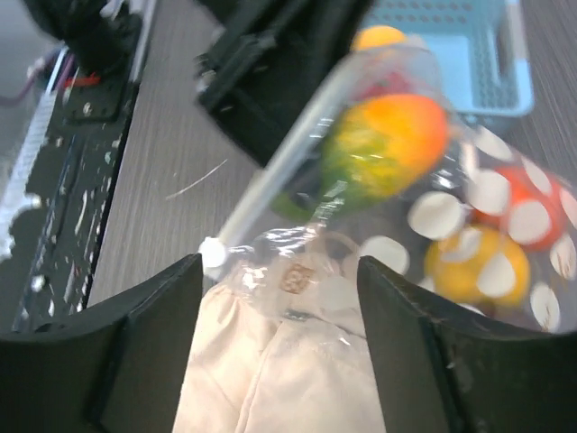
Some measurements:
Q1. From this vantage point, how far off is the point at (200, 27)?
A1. 50.3 centimetres.

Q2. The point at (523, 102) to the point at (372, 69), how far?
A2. 17.6 centimetres.

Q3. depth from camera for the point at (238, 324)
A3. 28.4 centimetres.

